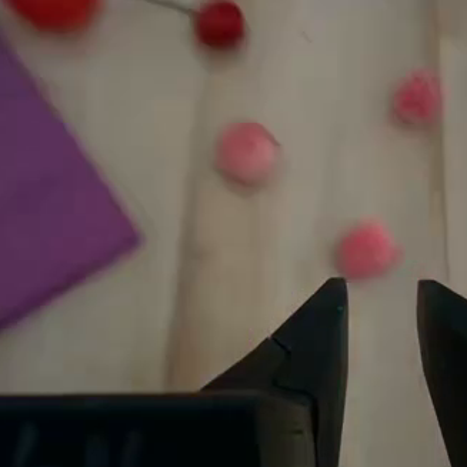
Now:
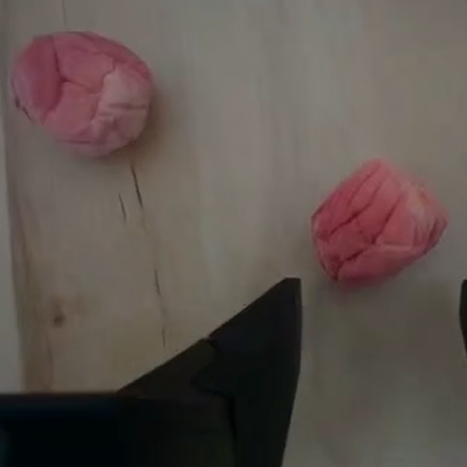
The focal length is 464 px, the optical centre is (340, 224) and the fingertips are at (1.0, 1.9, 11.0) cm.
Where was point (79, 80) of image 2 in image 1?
[257, 145]
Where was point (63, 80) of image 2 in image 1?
[247, 143]
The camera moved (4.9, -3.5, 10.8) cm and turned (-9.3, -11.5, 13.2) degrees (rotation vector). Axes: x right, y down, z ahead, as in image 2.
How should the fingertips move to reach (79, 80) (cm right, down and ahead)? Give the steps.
Same point in image 1: (257, 145)
Lens distortion: small
Without the rotation = (257, 145) rotated by (9.3, 11.5, -13.2) degrees = (324, 78)
Parallax in x = 324 - 79 = 245 px
Pixels from centre = 324 - 340 = -16 px
Depth = (focal length × move right - pixels from centre × move ahead) / parallax = (464 × 4.9 - (-16) × 10.8) / 245 = (2273.6 - (-172.8)) / 245 = 2446.4 / 245 = 10.0 cm
Right of the camera = (x - centre x) × depth / focal length = (79 - 340) × 10.0 / 464 = -5.6 cm
Down from the camera = (y - centre y) × depth / focal length = (80 - 224) × 10.0 / 464 = -3.1 cm
From the fingertips = (right, down, depth) - fingertips = (-5.6, -3.1, 10.0) - (1.0, 1.9, 11.0) = (-6.6, -5.0, -1.0) cm
Would the fingertips close on that exact spot? no
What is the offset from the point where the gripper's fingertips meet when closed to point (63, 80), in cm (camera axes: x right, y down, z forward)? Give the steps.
Same point in image 1: (247, 143)
Lens distortion: small
Without the rotation = (247, 143) rotated by (9.3, 11.5, -13.2) degrees = (314, 79)
Parallax in x = 314 - 63 = 251 px
Pixels from centre = 314 - 340 = -26 px
Depth = (focal length × move right - pixels from centre × move ahead) / parallax = (464 × 4.9 - (-26) × 10.8) / 251 = (2273.6 - (-280.8)) / 251 = 2554.4 / 251 = 10.2 cm
Right of the camera = (x - centre x) × depth / focal length = (63 - 340) × 10.2 / 464 = -6.1 cm
Down from the camera = (y - centre y) × depth / focal length = (80 - 224) × 10.2 / 464 = -3.2 cm
From the fingertips = (right, down, depth) - fingertips = (-6.1, -3.2, 10.2) - (1.0, 1.9, 11.0) = (-7.1, -5.1, -0.8) cm
Would the fingertips close on that exact spot? no
